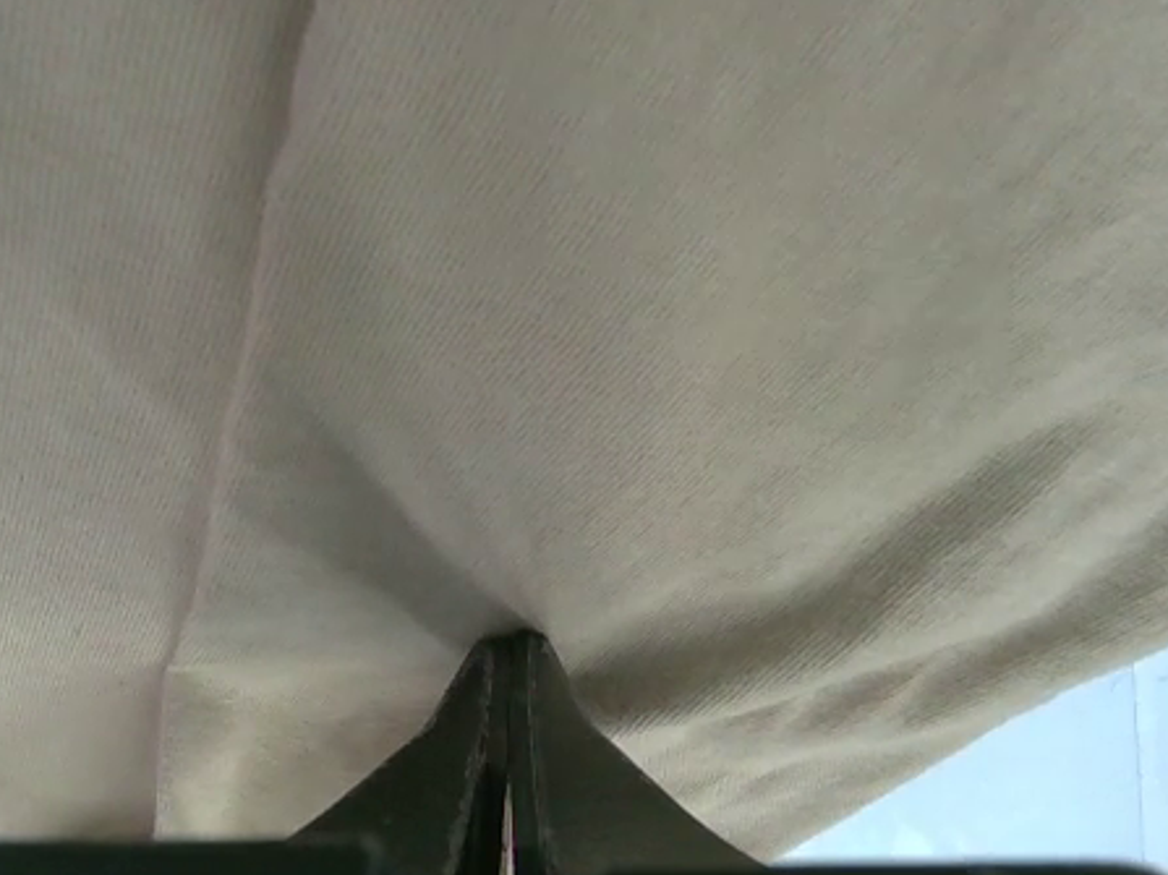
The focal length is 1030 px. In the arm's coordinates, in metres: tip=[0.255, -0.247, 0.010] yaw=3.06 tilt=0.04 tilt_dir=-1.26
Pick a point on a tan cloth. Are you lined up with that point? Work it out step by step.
Tan cloth: at (212, 312)
Where the gripper would land: (510, 659)
Offset right in the picture ≈ -0.028 m
Offset up in the picture ≈ 0.063 m
Picture right, in the arm's axes = (cos(yaw), sin(yaw)) = (cos(3.06), sin(3.06)) = (-0.997, 0.082)
Picture up, in the arm's axes = (-sin(yaw), cos(yaw)) = (-0.082, -0.997)
Move = offset right × picture right + offset up × picture up = -0.028 × (-0.997, 0.082) + 0.063 × (-0.082, -0.997) = (0.023, -0.065) m
Target = tip + move = (0.255, -0.247) + (0.023, -0.065) = (0.278, -0.312) m
Length of the move = √(0.023² + (-0.065)²) = 0.069 m
Lined up (within 0.02 m)? 0.069 ≥ 0.02, so no
